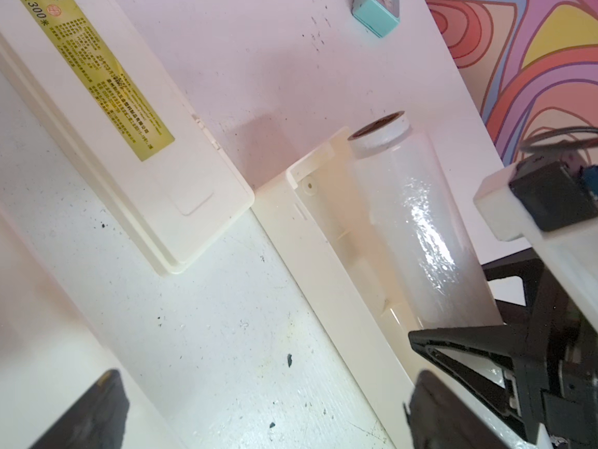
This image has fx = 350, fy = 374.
finger-to-glossy translucent plastic wrap roll near <415, 216> gap: 17.9 centimetres
